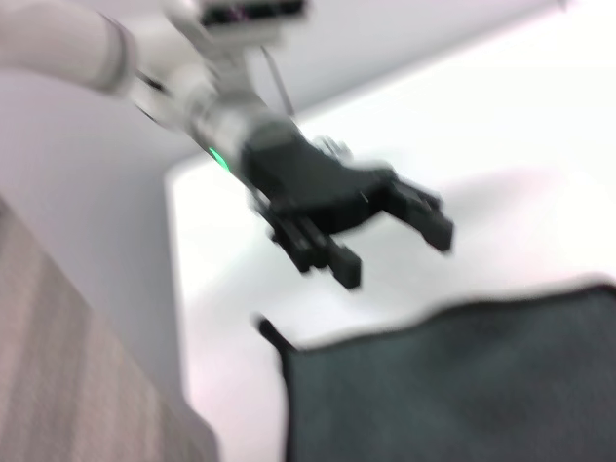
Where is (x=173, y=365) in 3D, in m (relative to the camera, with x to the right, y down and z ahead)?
(-0.235, 0.237, 1.040)

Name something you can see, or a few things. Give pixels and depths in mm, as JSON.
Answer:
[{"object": "towel", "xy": [463, 389], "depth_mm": 435}]

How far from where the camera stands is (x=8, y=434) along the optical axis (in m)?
1.614

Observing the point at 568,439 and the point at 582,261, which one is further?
the point at 582,261

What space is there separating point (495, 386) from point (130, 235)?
24.03 inches

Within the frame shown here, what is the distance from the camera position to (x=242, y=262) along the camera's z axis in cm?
63.6

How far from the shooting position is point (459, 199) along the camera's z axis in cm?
61.6

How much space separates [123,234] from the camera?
34.43 inches

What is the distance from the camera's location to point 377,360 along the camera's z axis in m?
0.477

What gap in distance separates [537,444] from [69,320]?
178.9cm

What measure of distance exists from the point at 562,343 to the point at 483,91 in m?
0.431

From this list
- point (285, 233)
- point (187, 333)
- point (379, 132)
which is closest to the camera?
point (285, 233)

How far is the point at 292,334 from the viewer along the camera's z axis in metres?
0.530

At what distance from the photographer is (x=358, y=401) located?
0.450 meters

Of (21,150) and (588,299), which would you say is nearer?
(588,299)

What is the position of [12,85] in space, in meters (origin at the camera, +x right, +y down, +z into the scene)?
(-0.360, -0.178, 0.731)

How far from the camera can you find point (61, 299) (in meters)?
2.010

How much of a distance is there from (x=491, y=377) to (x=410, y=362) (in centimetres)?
6.2
